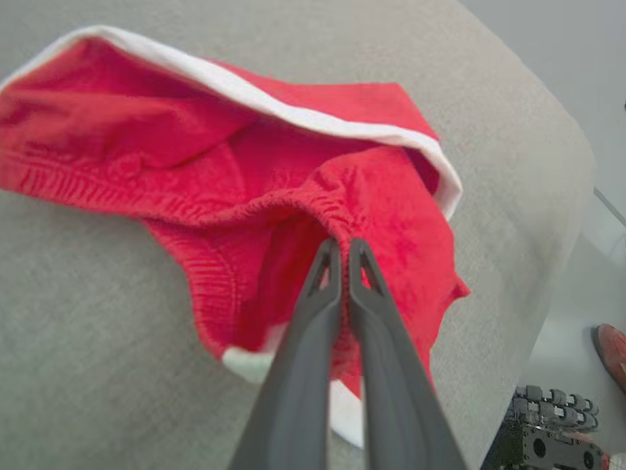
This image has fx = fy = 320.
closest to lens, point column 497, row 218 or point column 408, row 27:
point column 497, row 218
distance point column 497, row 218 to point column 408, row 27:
24.3 centimetres
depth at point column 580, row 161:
36.6 centimetres
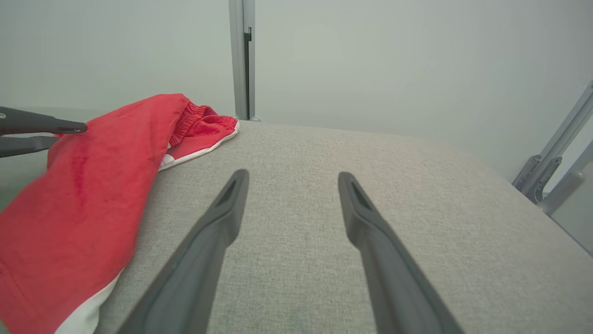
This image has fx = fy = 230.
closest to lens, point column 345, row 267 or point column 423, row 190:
point column 345, row 267
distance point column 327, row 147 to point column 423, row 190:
14.8 centimetres
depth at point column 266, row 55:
64.4 centimetres
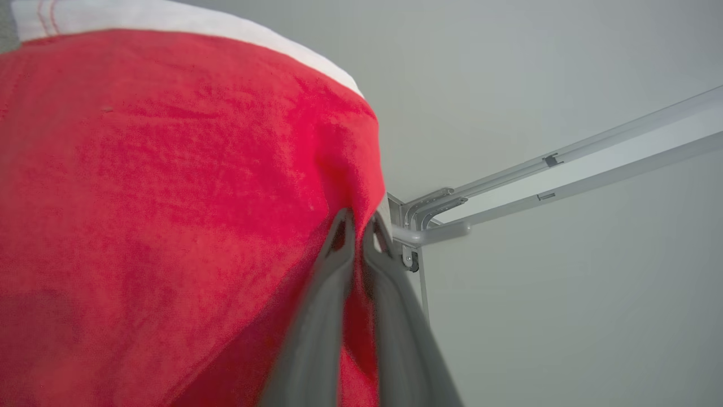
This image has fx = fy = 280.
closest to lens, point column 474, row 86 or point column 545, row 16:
point column 545, row 16
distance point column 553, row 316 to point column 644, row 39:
56.7 centimetres
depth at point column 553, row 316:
59.1 centimetres
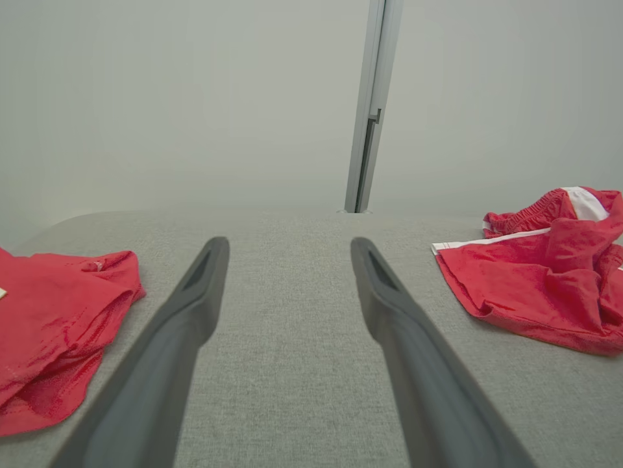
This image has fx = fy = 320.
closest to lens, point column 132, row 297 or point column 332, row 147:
point column 132, row 297
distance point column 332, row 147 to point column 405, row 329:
74.5 centimetres
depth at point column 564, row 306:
29.3 centimetres
